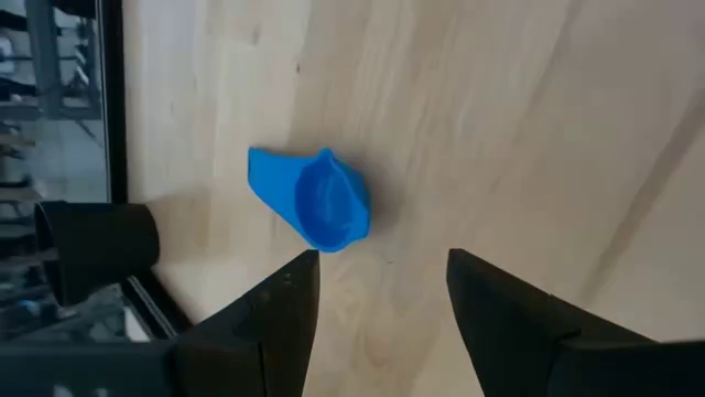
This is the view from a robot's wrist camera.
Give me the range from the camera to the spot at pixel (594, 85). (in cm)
13.3 centimeters.
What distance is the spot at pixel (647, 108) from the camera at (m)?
0.125 meters.
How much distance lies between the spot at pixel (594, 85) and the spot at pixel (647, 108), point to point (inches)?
0.8 inches.
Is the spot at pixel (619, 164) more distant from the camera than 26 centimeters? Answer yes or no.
No.
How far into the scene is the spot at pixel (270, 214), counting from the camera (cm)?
28.0 centimeters.
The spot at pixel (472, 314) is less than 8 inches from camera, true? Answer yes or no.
Yes.
